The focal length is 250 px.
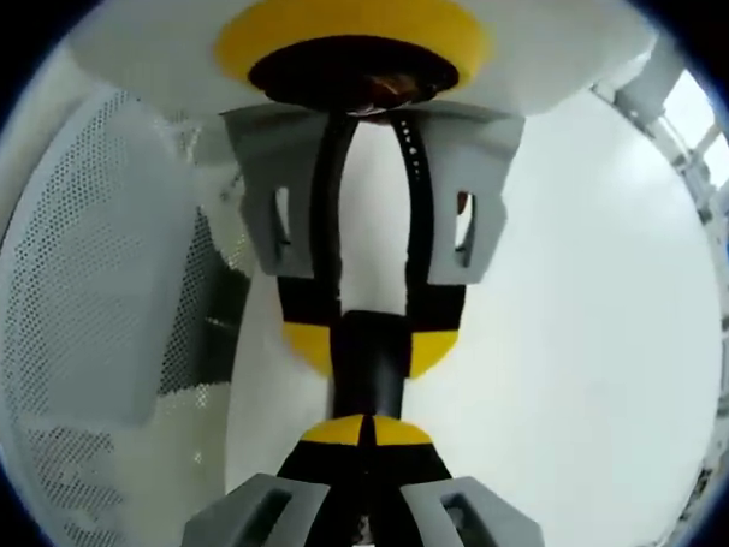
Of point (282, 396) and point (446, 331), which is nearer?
point (446, 331)

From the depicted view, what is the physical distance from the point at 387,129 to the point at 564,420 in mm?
284

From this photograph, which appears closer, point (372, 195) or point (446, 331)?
point (446, 331)

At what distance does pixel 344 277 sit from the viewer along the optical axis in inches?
6.30

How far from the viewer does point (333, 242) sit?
10.6cm

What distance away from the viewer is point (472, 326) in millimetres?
149

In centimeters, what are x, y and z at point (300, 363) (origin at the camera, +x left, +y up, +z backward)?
(3.9, -5.4, -14.2)

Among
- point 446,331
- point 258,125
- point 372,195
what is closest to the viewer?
point 258,125

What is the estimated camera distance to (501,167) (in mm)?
66

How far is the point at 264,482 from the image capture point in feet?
0.150

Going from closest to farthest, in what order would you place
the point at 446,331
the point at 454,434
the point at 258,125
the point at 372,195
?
the point at 258,125, the point at 446,331, the point at 454,434, the point at 372,195

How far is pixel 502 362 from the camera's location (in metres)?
0.140

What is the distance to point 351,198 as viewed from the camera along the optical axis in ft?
0.589

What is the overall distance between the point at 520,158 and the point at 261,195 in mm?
239

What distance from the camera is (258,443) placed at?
12.4cm

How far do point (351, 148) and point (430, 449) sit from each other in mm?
212

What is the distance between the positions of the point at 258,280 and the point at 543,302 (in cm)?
20.2

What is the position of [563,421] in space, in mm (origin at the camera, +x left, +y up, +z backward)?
(-150, -107, -122)

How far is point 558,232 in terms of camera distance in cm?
17.1

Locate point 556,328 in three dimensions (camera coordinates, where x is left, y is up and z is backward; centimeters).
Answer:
(-14.1, -3.8, -14.5)

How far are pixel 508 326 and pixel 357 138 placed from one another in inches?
7.51

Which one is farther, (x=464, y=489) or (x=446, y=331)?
(x=446, y=331)

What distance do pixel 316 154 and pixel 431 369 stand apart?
129 millimetres
